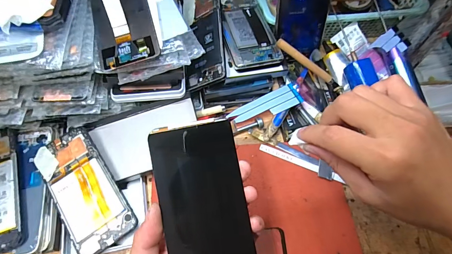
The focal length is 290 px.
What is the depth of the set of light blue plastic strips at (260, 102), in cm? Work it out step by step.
Edge pixels: (226, 118), (297, 85)
Actual size ≈ 11.6 cm
Size in the image = √((297 − 226)² + (118 − 85)²) = 78 px
Distance = focal length × actual size ÷ size in the image = 290 × 11.6 ÷ 78 = 43.1 cm
